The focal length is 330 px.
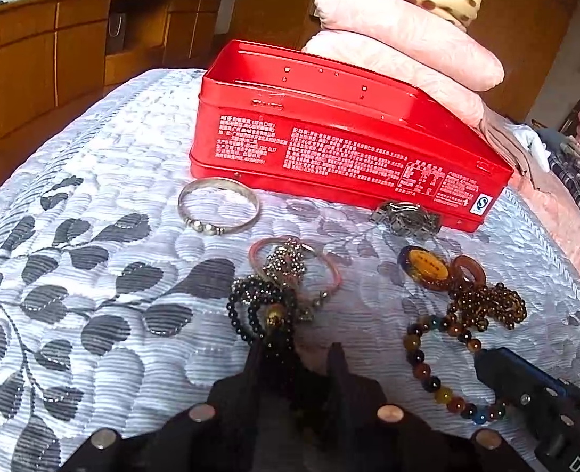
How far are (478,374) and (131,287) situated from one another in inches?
7.02

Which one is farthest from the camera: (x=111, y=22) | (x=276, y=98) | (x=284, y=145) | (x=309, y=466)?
(x=111, y=22)

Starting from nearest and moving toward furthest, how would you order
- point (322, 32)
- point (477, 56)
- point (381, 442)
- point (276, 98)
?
point (381, 442) < point (276, 98) < point (477, 56) < point (322, 32)

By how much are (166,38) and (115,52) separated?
0.511 m

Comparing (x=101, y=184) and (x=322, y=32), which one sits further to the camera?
(x=322, y=32)

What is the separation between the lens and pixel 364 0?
812 mm

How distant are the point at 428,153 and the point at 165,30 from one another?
7.768 ft

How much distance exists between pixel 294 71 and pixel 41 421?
1.332ft

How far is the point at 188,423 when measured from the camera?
2.68 inches

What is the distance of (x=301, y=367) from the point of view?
11.8 centimetres

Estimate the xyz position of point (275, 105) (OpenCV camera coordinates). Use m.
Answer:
(-0.009, -0.076, 0.181)

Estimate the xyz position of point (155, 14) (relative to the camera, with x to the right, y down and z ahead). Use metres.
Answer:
(-0.923, -1.567, 1.748)

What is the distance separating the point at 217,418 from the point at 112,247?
11.4cm

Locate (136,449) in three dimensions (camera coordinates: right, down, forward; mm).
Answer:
(-38, 51, 61)

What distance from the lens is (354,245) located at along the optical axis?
198 millimetres

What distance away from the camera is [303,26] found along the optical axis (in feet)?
10.799

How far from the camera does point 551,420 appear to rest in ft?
0.269

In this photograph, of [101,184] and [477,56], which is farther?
[477,56]

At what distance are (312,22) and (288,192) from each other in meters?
3.903

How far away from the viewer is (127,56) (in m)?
1.570

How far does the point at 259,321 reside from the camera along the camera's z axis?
13.0 centimetres

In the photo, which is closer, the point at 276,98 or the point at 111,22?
the point at 276,98

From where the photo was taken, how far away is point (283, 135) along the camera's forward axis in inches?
7.64
